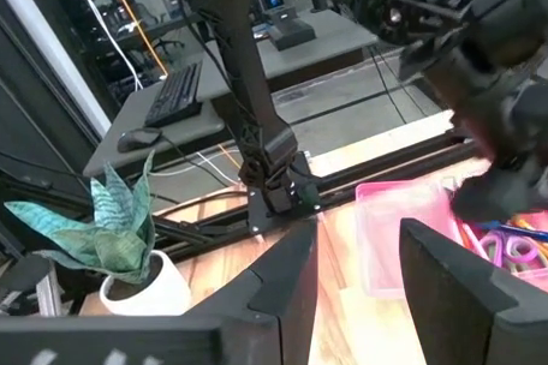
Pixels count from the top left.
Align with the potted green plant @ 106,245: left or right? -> left
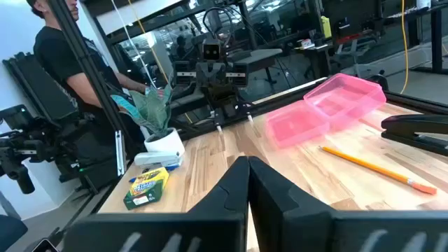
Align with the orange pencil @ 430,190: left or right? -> right
